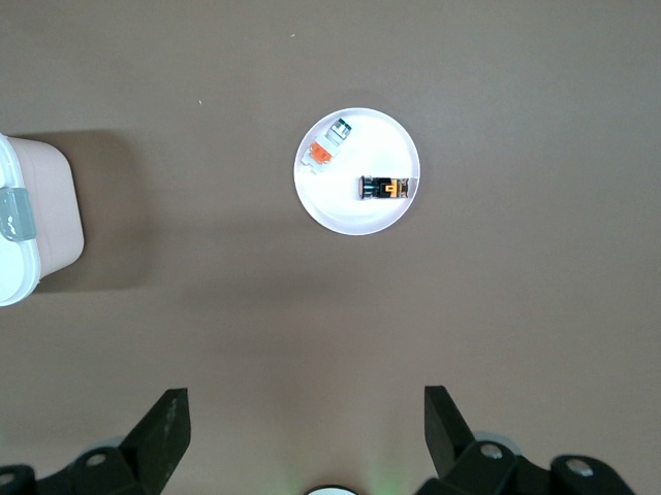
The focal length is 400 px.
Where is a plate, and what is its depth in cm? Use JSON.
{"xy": [377, 149], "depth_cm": 59.4}
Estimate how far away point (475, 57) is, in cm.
56.1
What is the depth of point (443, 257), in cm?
62.2
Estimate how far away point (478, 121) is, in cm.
57.8
